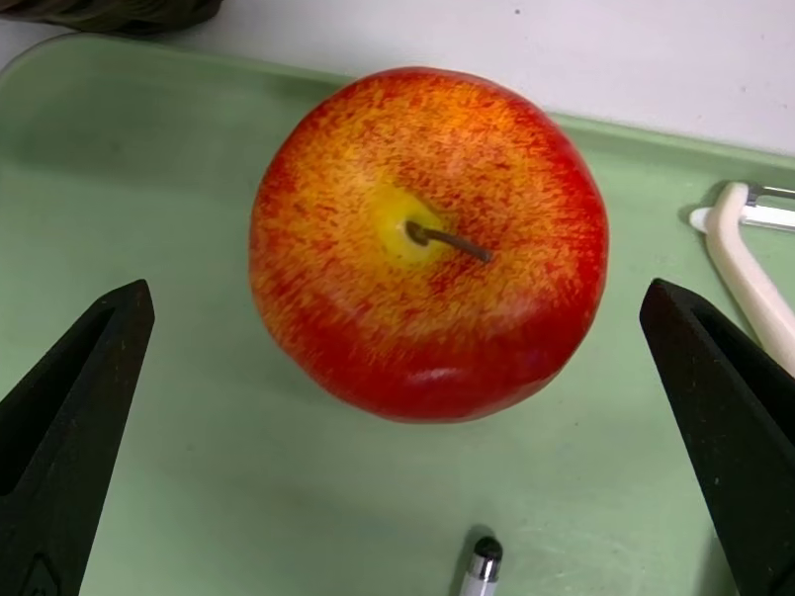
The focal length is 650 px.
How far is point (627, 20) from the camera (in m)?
0.200
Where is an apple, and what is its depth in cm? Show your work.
Location: (428, 213)
Edges: (286, 139), (572, 353)
Apparent size = √((572 - 286)² + (353 - 139)²) = 357 px
Physical size ≈ 7.6 cm
Distance from the camera = focal length · physical size / apparent size = 650 · 7.6 / 357 = 13.8 cm
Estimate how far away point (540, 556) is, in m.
0.193
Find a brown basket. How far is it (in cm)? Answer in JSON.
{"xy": [133, 1], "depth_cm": 16.2}
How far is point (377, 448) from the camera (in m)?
0.199
